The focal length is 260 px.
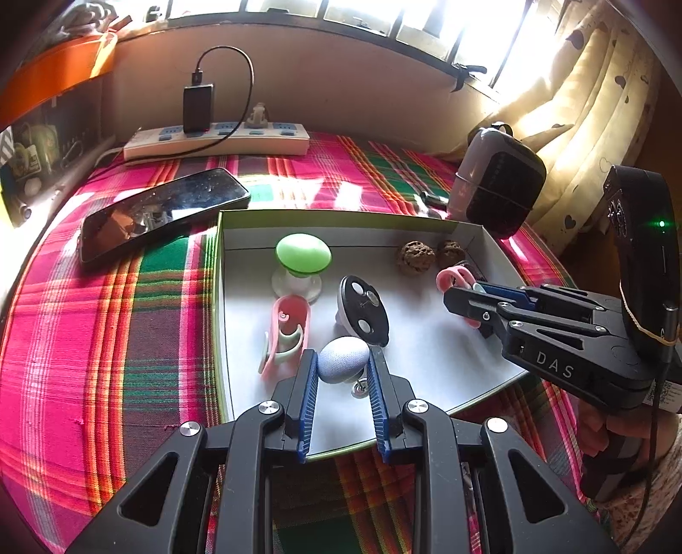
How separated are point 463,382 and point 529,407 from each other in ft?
0.247

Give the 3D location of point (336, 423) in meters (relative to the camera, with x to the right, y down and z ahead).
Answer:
(-0.003, 0.070, 0.124)

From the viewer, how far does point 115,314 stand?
0.123 metres

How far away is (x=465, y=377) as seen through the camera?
16.1 cm

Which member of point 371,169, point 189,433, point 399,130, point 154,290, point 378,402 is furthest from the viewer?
point 399,130

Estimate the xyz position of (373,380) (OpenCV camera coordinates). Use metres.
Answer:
(0.013, 0.035, 0.097)

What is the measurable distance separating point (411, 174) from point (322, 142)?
5.91 inches

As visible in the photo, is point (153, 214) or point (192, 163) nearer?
point (153, 214)

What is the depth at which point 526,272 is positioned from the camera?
0.287 meters

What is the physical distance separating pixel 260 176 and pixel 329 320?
187 millimetres

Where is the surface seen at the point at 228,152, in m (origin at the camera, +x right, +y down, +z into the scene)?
(-0.142, -0.173, 0.277)

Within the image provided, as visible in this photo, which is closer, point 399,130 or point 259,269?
point 259,269

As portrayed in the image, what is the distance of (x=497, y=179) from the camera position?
23.8 centimetres

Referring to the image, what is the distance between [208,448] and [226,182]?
0.227 meters

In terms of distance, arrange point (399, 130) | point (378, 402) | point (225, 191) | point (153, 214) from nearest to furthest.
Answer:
point (378, 402) → point (153, 214) → point (225, 191) → point (399, 130)

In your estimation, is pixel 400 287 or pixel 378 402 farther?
pixel 400 287

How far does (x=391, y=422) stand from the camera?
72mm

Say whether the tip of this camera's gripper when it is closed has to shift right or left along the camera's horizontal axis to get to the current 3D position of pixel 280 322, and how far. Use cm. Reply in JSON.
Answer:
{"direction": "left", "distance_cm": 3.2}

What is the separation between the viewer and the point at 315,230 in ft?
0.618

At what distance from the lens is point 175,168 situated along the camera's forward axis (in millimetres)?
242

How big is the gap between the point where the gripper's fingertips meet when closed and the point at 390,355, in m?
0.043

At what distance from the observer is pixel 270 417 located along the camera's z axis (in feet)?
0.238

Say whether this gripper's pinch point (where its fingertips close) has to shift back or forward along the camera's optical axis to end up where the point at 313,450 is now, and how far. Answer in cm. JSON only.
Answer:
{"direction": "back", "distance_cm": 1.8}

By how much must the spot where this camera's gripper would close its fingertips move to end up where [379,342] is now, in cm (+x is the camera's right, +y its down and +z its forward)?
(2.2, -0.4, 1.6)

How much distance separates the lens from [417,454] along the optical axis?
0.065m

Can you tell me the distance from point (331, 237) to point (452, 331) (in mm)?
116

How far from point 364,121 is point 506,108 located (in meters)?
0.319
